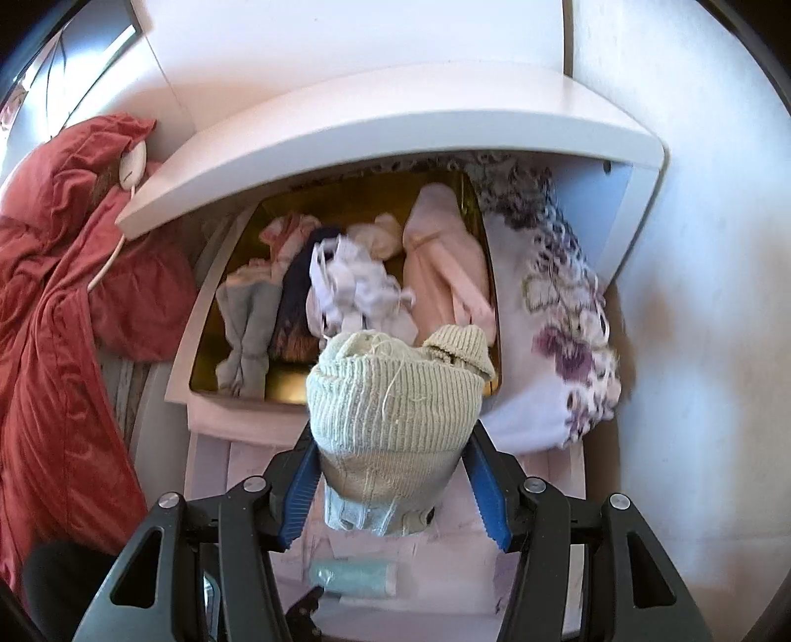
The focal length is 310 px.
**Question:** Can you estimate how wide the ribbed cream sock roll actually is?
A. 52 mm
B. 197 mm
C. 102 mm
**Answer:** A.

